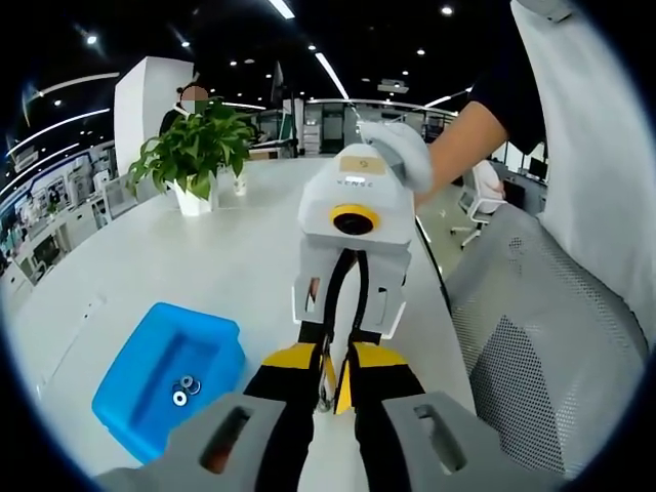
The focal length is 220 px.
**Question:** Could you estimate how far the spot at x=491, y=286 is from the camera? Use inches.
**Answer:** About 8.7 in

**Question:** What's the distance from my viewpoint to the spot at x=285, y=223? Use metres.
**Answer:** About 0.491 m

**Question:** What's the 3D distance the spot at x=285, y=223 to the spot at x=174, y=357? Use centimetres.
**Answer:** About 37.1 cm

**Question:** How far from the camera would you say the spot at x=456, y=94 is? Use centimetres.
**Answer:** About 373.8 cm

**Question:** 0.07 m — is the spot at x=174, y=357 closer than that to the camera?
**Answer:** No

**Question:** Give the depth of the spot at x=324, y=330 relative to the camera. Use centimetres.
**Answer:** About 14.5 cm

